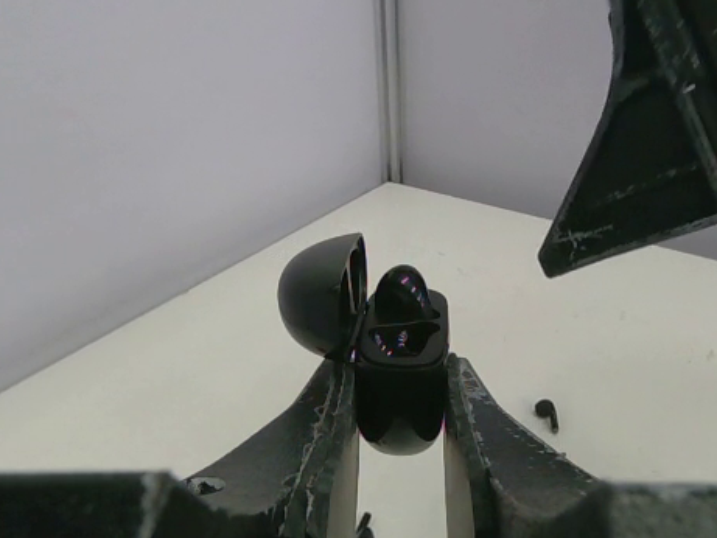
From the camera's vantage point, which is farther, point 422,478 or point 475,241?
point 475,241

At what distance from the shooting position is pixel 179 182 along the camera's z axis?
714 mm

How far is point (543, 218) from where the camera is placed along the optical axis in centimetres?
83.9

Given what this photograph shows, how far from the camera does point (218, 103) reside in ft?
2.385

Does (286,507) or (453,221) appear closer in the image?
(286,507)

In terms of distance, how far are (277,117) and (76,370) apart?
39.2cm

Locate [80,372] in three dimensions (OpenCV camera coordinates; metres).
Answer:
(-0.269, 0.101, 0.605)

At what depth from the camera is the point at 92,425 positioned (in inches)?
21.14

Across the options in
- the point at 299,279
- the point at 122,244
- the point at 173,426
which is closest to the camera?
the point at 299,279

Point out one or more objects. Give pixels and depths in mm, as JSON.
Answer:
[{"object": "open charging case", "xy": [400, 347], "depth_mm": 128}]

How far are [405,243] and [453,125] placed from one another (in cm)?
23.6

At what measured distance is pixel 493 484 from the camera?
0.072m

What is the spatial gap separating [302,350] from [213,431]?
12.7 centimetres

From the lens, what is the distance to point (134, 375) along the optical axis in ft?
1.947

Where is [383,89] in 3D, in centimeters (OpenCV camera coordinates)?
(4.0, -27.5, 94.9)

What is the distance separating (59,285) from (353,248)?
1.899 ft

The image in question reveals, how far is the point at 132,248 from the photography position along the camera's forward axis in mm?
686

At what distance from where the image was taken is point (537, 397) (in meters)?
0.527
